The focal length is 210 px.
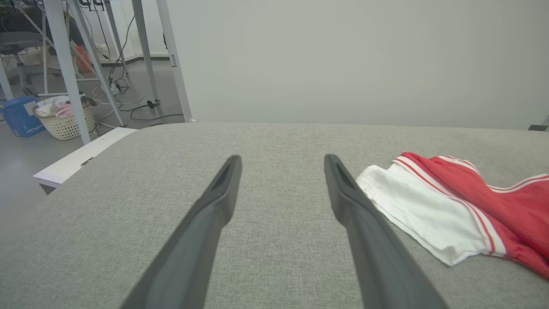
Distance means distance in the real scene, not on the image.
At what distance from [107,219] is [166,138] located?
186mm

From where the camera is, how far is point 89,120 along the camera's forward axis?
113.0 centimetres

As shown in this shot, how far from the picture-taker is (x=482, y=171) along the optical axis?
30.0cm

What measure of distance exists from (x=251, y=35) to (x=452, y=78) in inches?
22.80

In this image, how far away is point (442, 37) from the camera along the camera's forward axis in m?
0.525

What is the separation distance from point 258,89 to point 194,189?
1.466ft

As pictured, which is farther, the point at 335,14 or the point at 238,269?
the point at 335,14

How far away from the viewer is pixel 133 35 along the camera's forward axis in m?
2.460

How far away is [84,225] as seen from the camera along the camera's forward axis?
9.15 inches

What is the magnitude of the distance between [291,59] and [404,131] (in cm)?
35.0

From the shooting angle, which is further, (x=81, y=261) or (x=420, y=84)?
(x=420, y=84)

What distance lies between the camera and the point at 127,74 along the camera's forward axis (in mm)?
2119

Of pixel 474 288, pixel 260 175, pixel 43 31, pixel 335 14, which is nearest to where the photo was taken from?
pixel 474 288

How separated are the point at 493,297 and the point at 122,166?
18.52 inches

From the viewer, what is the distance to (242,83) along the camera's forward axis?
0.645 m

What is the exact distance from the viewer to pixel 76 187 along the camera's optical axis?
29.3 centimetres

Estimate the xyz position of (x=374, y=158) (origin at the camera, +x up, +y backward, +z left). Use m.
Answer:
(-0.017, -0.326, -0.157)

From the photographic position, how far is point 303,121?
2.276 ft

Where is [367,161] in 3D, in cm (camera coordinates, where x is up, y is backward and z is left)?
(-2.1, -32.0, -14.3)

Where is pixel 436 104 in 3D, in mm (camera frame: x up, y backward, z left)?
(132, -622, -493)

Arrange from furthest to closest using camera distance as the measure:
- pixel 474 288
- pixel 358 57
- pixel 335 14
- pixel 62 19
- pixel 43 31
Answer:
pixel 43 31 → pixel 62 19 → pixel 358 57 → pixel 335 14 → pixel 474 288

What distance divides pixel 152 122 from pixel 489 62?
1.513 meters

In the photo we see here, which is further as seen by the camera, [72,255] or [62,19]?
[62,19]
